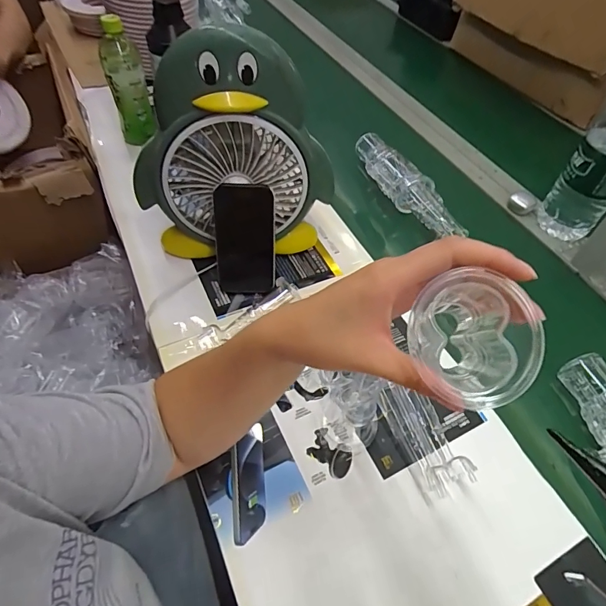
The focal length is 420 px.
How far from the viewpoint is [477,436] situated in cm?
48.3

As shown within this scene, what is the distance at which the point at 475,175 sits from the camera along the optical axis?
0.81 m

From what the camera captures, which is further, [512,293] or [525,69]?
[525,69]

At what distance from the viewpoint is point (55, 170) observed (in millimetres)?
720

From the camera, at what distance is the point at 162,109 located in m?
0.53

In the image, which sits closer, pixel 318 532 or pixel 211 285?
pixel 318 532

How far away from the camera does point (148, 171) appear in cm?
52.8

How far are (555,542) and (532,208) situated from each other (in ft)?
1.80

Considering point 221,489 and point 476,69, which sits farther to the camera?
point 476,69

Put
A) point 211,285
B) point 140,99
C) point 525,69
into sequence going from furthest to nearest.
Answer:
point 525,69 → point 140,99 → point 211,285

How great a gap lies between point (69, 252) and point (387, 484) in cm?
66.2

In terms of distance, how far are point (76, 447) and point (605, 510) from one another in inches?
21.24

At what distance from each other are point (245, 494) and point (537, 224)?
0.66 metres

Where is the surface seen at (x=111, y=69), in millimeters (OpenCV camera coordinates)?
(-322, -393, 702)

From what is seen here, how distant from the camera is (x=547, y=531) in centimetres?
42.9

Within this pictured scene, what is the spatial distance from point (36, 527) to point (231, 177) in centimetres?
40.1

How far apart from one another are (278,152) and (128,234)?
328 mm

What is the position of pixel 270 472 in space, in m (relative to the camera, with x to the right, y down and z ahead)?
(-0.035, 0.179, 0.448)

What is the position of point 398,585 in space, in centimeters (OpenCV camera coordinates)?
(8.9, 26.4, 39.4)

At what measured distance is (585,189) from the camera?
2.097ft

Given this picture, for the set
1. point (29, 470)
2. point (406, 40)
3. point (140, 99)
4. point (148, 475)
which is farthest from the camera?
point (406, 40)

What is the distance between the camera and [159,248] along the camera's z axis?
68.4 centimetres

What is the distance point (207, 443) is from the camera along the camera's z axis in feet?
1.26
